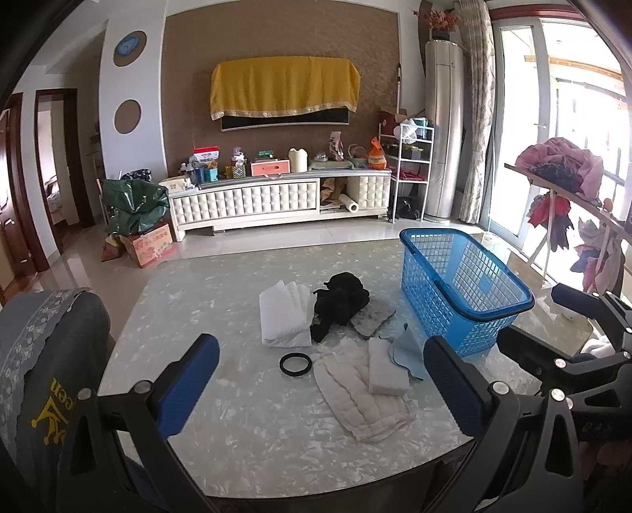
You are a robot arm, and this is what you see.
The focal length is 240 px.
Between the surface at <165, 352> and the surface at <467, 199>, which is further from where the shot was taken? Answer: The surface at <467, 199> is further away.
Depth reading at the surface at <446, 126>? Answer: It's roughly 5.2 feet from the lens.
What's the additional depth of the surface at <363, 202> compared with the surface at <310, 380>? Answer: My estimate is 5.0 feet.
Quick one: depth of the surface at <176, 117>? Answer: Looks like 4.7 feet.
Along the viewing direction, how far away is the surface at <237, 186>? Answer: That's 5.1 feet.
